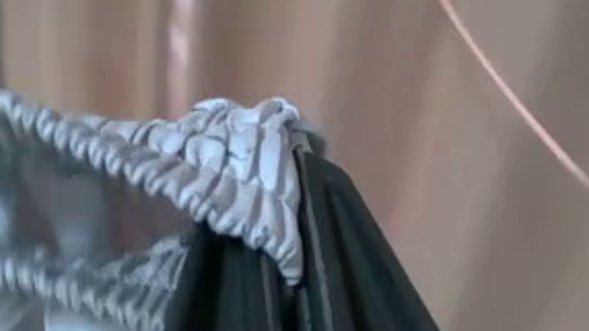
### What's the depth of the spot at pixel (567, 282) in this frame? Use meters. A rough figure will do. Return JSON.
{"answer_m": 0.68}

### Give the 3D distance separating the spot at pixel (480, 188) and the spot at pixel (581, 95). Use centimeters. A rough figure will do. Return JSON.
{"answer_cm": 13}

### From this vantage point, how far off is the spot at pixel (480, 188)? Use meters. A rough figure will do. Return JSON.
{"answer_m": 0.68}

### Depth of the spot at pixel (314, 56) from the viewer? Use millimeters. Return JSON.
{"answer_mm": 681}

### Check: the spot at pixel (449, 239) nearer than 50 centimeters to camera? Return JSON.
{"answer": false}

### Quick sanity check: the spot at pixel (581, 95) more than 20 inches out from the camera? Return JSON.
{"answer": true}

